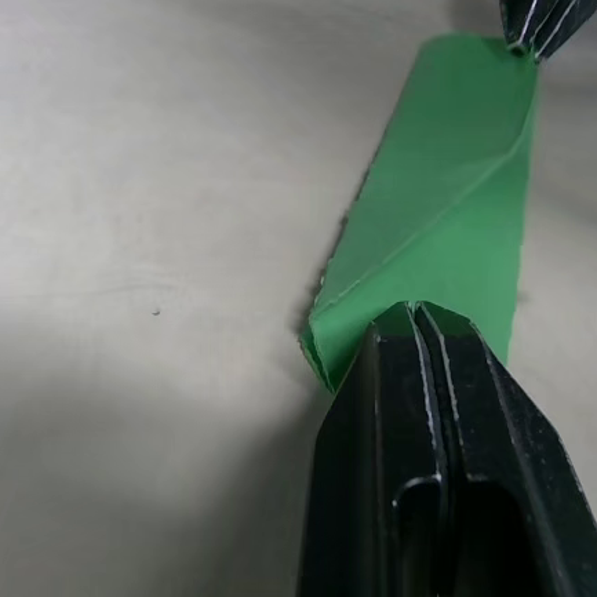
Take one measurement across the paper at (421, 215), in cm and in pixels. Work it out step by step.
Real size ≈ 4.0 cm
Opposite edges: (350, 207), (523, 227)
Size in the image = √((523 − 350)² + (227 − 207)²) = 174 px
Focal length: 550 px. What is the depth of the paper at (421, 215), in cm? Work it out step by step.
Distance from the camera = focal length × real size ÷ size in the image = 550 × 4.0 ÷ 174 = 12.6 cm
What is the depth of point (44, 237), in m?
0.10
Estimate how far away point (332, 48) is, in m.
0.15
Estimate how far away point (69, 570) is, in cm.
7.1
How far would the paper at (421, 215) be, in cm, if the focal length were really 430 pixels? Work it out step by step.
Distance from the camera = focal length × real size ÷ size in the image = 430 × 4.0 ÷ 174 = 9.9 cm
